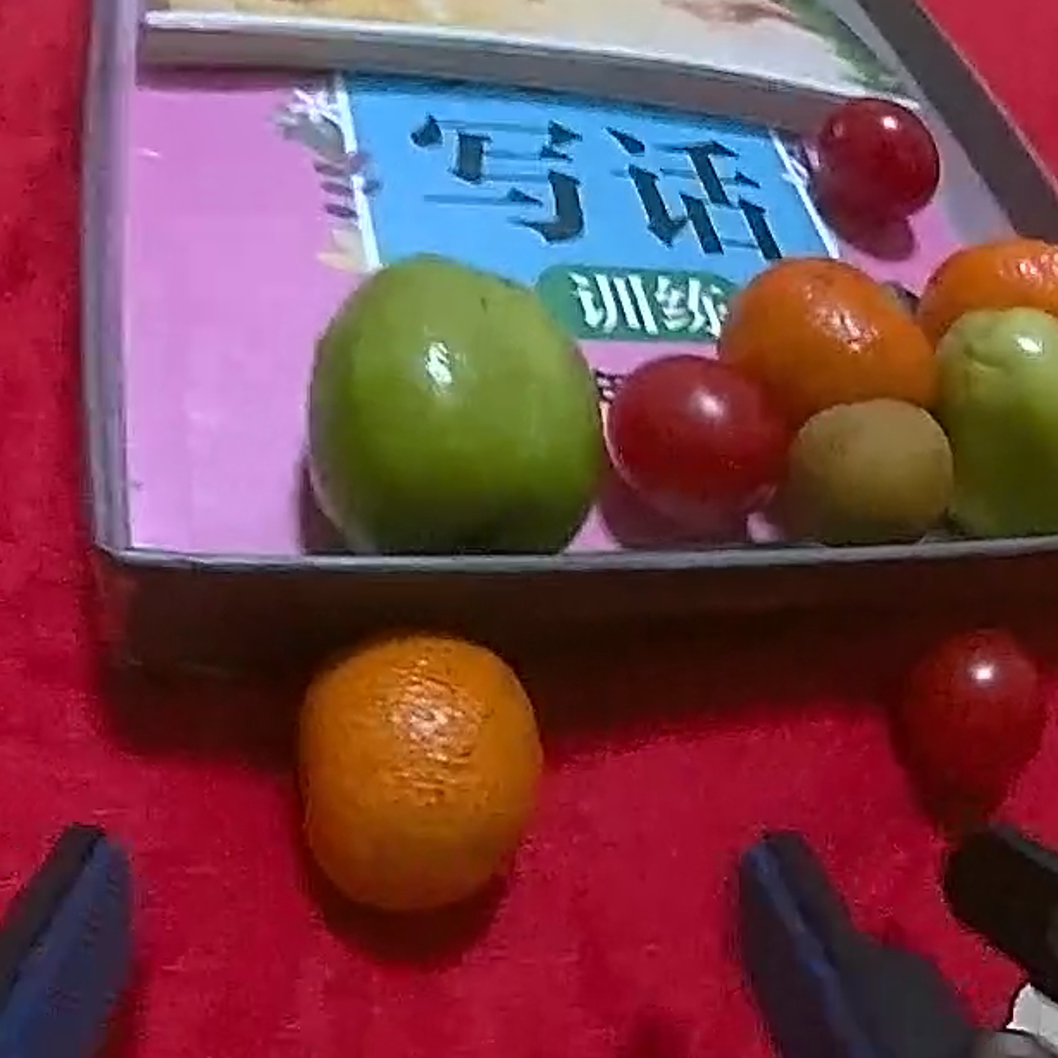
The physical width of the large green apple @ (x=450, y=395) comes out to 4.1 cm.
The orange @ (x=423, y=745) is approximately 3.2 cm in width.
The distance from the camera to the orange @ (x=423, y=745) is 13.3 cm.
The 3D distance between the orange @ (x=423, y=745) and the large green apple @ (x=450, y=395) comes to 4.6 cm.
